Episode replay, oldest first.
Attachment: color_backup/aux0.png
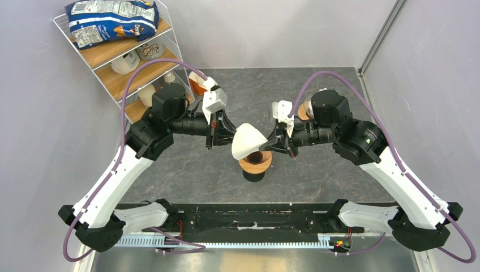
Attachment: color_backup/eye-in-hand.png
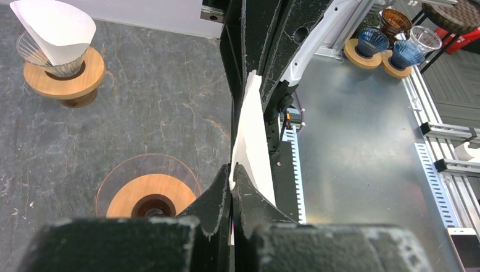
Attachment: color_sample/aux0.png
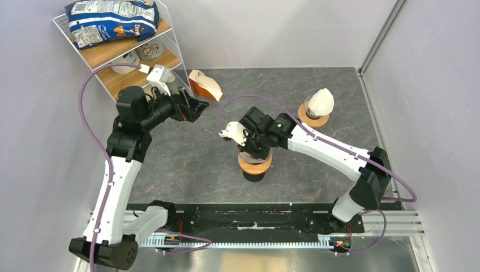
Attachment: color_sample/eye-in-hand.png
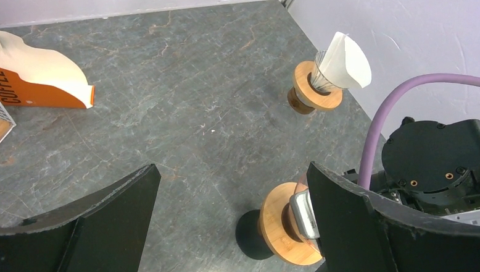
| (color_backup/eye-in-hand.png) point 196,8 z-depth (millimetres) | 724 |
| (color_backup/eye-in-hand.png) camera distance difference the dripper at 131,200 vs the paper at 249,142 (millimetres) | 223 |
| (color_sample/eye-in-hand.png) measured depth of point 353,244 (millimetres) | 93 |
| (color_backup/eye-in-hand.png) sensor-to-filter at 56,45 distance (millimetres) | 350 |
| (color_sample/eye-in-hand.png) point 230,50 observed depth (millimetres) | 717 |
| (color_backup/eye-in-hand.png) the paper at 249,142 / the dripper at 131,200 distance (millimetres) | 283 |
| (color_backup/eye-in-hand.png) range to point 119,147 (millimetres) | 544 |
